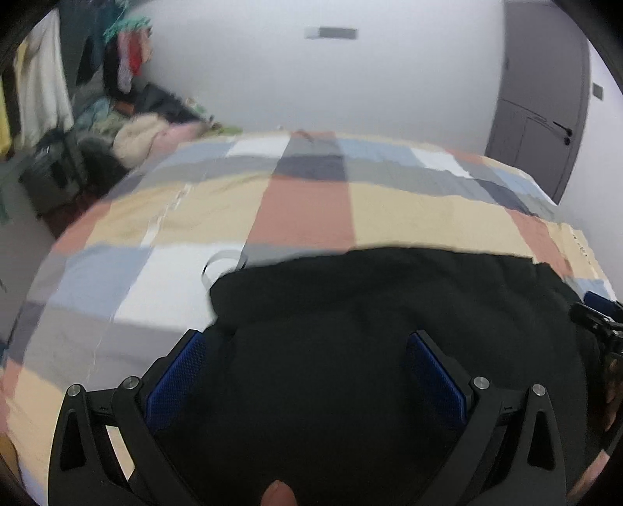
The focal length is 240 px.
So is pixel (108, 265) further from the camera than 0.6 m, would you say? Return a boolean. false
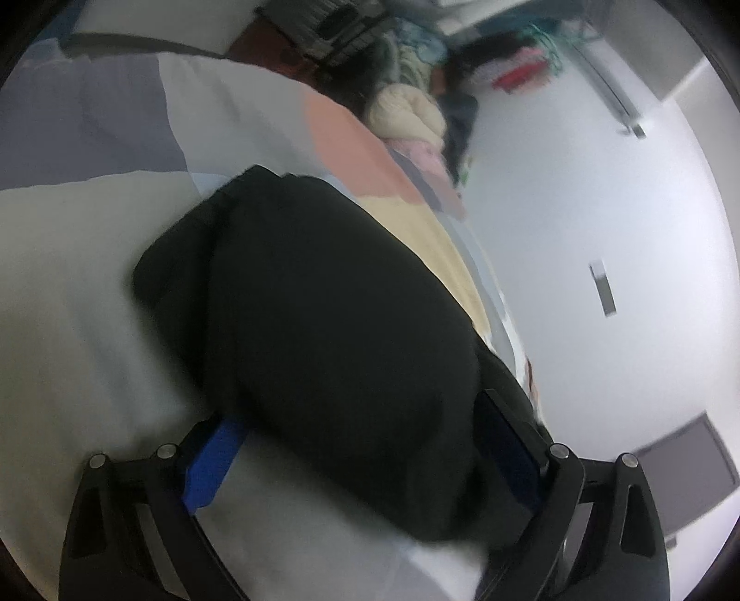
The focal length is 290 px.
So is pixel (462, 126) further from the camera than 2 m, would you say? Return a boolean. false
